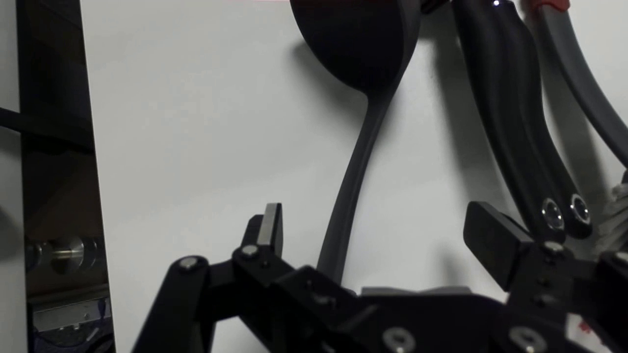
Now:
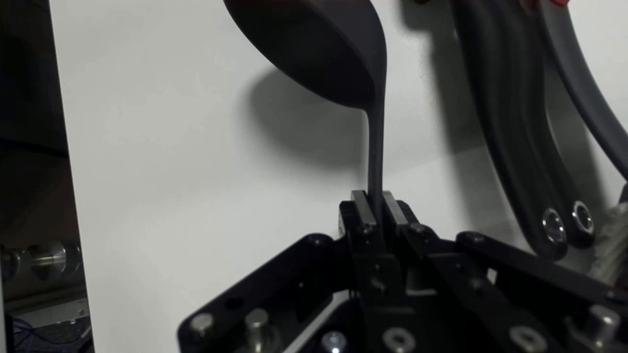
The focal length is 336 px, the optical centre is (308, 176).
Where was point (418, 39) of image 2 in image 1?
[424, 46]
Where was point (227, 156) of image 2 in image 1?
[244, 152]
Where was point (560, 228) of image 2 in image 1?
[559, 217]
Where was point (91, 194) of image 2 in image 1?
[113, 188]
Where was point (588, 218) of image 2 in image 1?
[586, 210]
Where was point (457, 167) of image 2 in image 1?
[460, 163]
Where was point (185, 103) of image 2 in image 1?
[205, 103]
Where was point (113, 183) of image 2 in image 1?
[135, 177]
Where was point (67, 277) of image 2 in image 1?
[84, 271]
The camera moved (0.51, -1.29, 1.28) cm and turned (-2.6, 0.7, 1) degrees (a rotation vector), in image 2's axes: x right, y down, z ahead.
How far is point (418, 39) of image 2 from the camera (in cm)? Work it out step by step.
In image 1: (424, 46)
Lens distortion: small
Corrected for the turn = (424, 46) rotated by (2.6, -0.7, -1) degrees = (419, 27)
Shift in y = 27 − 39 = -12 px
Pixels from centre = 27 − 176 = -149 px
Depth = (focal length × move down − pixels from centre × move ahead) ÷ shift = (336 × (-1.29) − (-149) × 1.28) ÷ (-12) = (-433.44 − (-190.72)) ÷ (-12) = -242.72 ÷ (-12) = 20.2 cm
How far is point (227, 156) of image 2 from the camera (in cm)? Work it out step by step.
In image 1: (244, 152)
Lens distortion: small
Corrected for the turn = (244, 152) rotated by (2.6, -0.7, -1) degrees = (239, 138)
Shift in y = 138 − 156 = -18 px
Pixels from centre = 138 − 176 = -38 px
Depth = (focal length × move down − pixels from centre × move ahead) ÷ shift = (336 × (-1.29) − (-38) × 1.28) ÷ (-18) = (-433.44 − (-48.64)) ÷ (-18) = -384.8 ÷ (-18) = 21.4 cm
